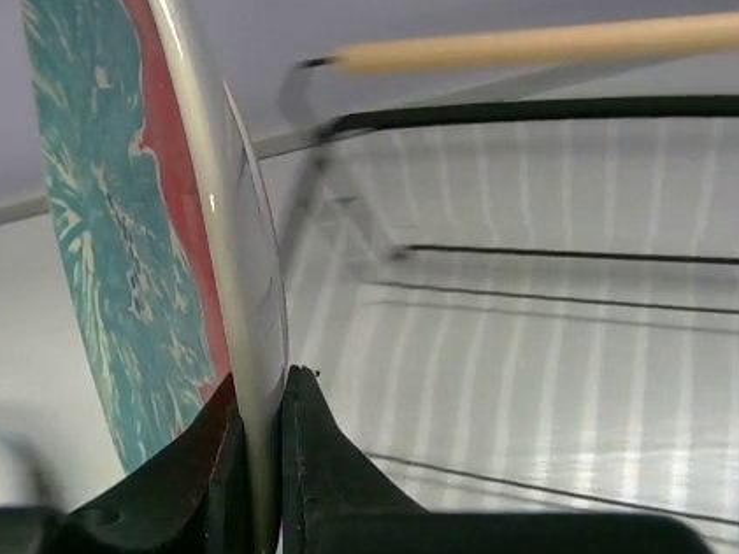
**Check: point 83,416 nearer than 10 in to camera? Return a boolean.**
False

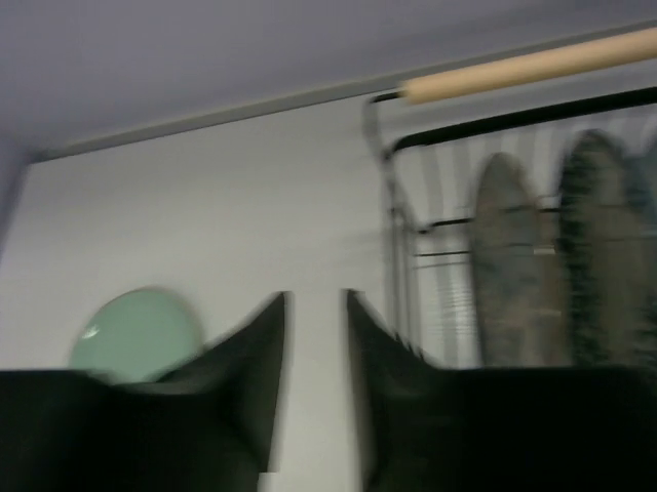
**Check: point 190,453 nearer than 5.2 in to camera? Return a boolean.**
True

